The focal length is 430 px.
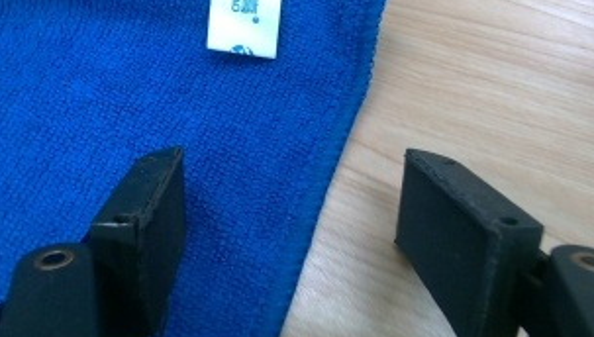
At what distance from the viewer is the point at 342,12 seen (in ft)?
0.423

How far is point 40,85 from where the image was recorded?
11.4 centimetres

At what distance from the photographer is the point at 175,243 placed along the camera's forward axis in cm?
8.2

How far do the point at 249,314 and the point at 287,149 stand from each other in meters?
0.044

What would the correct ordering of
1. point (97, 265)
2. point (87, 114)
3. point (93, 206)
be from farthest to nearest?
1. point (87, 114)
2. point (93, 206)
3. point (97, 265)

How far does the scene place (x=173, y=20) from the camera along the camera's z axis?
124 millimetres

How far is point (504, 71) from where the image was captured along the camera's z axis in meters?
0.136

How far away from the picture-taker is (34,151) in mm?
108

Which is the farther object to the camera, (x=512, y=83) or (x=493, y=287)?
(x=512, y=83)

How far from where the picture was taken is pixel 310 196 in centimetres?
11.3

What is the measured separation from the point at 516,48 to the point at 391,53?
0.040 metres

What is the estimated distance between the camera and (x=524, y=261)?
0.069 metres

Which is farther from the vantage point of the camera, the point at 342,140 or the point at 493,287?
the point at 342,140

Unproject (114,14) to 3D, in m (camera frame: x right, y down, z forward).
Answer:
(-0.055, -0.047, 0.122)

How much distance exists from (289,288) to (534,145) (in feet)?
0.265

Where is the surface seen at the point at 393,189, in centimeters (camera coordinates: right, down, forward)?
(2.5, 0.5, 11.8)

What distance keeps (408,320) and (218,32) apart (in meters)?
0.090

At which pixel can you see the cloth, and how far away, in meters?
(18, 85), 0.112 meters
